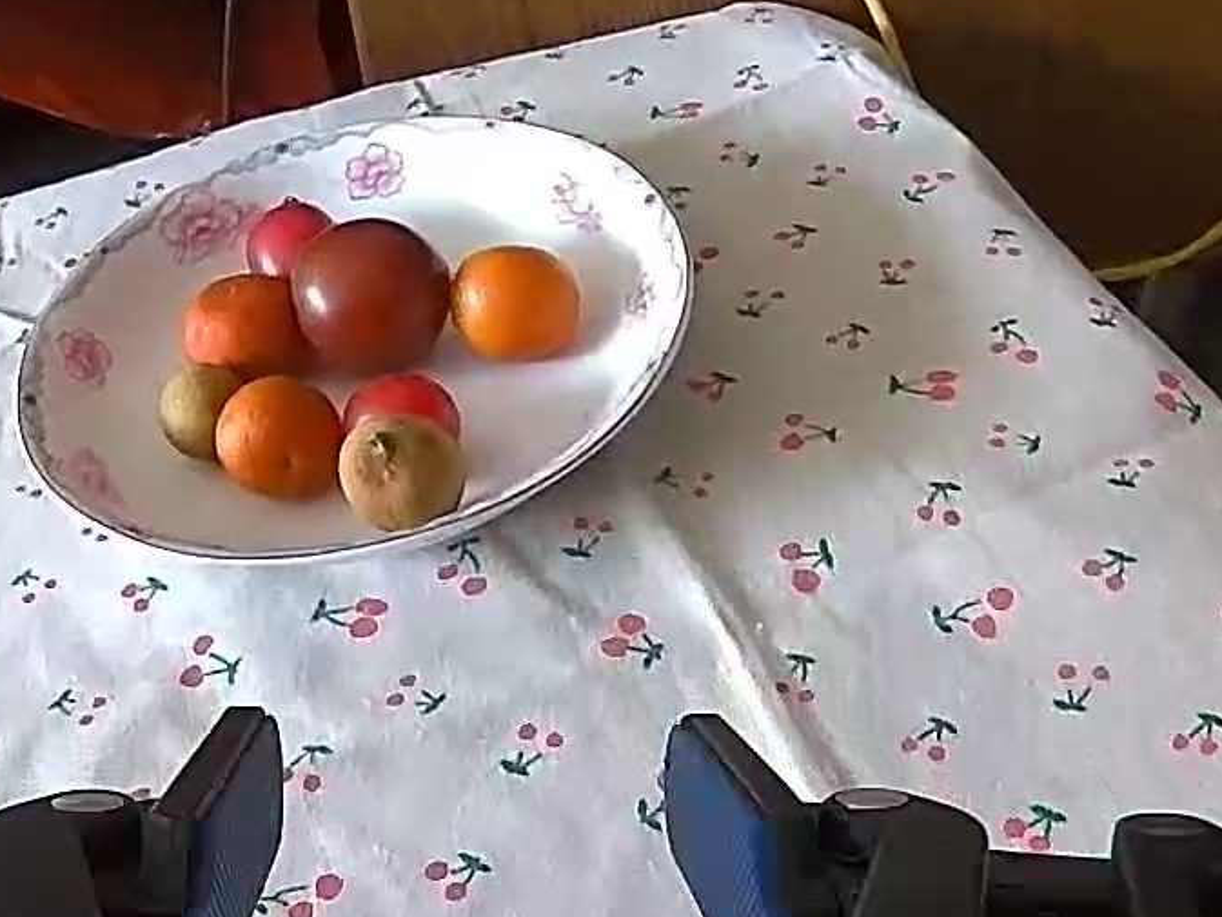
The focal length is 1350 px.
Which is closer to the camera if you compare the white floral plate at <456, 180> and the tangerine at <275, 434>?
Between the white floral plate at <456, 180> and the tangerine at <275, 434>, the one that comes first in depth is the tangerine.
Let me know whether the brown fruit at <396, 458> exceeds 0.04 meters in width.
no
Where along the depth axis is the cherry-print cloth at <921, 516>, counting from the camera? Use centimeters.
The range from the camera to the cherry-print cloth at <921, 516> is 28.9 centimeters.
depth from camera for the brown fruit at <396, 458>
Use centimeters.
From where the picture was taken, the brown fruit at <396, 458> is about 28.4 centimeters away.
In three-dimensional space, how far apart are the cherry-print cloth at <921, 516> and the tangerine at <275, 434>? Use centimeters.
The distance from the cherry-print cloth at <921, 516> to the tangerine at <275, 434> is 14.8 centimeters.
